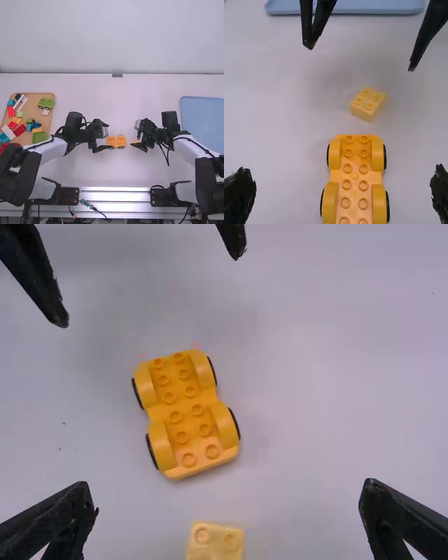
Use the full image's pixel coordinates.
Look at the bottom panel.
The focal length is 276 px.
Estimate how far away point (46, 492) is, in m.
0.186
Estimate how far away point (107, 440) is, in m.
0.205
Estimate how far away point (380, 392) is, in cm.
22.9
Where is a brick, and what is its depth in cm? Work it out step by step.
Location: (215, 542)
Edges: (188, 540), (245, 540)
Size in the image = 245 - 188 = 57 px
Physical size ≈ 3.2 cm
Depth = focal length · physical size / size in the image = 276 · 3.2 / 57 = 15.5 cm
